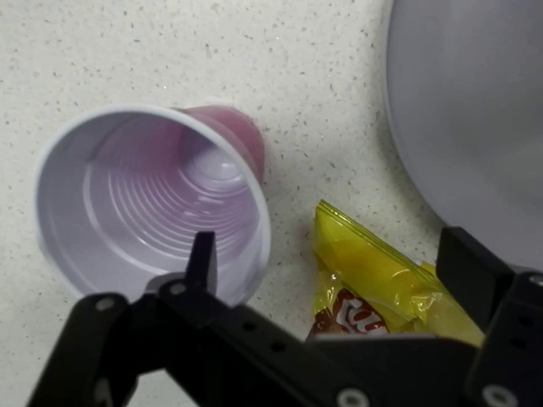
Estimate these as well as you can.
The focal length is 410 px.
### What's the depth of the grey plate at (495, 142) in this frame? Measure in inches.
Maybe 9.3 inches.

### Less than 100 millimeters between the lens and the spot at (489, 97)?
no

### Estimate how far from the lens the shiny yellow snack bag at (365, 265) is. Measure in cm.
Estimated at 23.0 centimeters.

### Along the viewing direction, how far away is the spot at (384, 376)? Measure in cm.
8.4 centimeters or so.

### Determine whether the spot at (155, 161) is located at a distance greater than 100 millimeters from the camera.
yes

